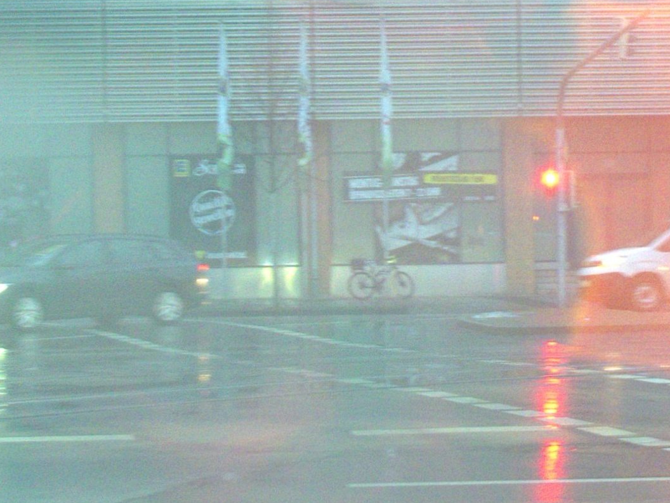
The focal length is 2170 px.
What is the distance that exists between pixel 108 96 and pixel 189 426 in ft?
28.6

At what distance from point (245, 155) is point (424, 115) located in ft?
16.6

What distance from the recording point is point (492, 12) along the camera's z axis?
56412 millimetres

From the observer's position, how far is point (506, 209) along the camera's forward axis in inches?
2240

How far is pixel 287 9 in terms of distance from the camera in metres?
56.3

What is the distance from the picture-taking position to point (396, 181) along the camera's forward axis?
56899 mm

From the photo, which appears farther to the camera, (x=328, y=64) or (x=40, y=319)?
(x=328, y=64)

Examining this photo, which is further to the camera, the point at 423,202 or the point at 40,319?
the point at 423,202

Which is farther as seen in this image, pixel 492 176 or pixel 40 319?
pixel 492 176

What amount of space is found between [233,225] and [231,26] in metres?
5.11

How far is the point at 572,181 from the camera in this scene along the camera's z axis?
4835 cm

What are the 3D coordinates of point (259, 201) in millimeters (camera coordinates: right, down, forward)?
(-1979, -1300, 56850)

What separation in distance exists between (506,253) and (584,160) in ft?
28.0

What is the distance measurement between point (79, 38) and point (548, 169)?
41.5 ft

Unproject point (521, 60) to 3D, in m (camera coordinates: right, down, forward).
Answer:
(4.82, -4.91, 56.35)

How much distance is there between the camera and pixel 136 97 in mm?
56217

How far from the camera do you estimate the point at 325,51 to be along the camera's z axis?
56.2 m

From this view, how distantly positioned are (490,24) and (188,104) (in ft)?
26.5

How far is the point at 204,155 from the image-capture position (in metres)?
56.9

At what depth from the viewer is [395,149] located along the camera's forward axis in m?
56.9

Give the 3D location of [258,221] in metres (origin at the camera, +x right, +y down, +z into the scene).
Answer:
(-2.00, -0.78, 56.84)
